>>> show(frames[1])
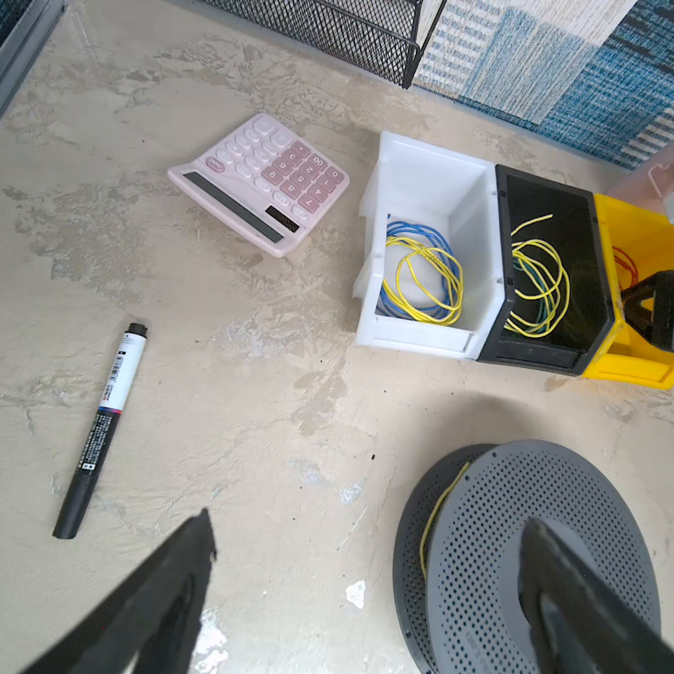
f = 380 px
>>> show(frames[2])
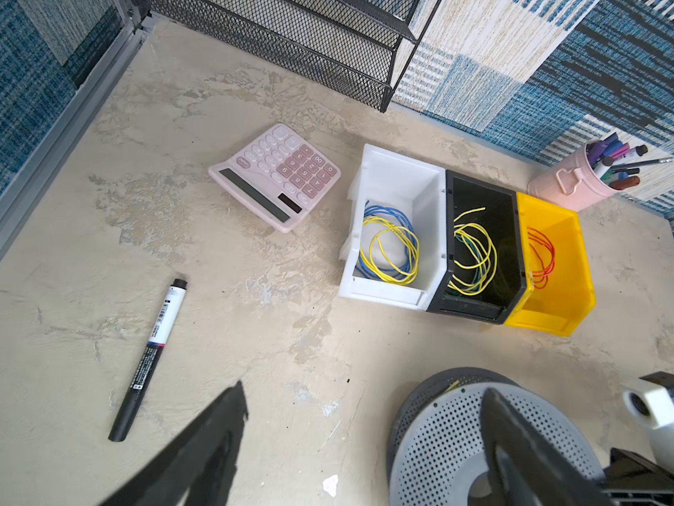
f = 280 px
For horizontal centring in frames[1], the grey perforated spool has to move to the left.
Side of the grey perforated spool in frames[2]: right.
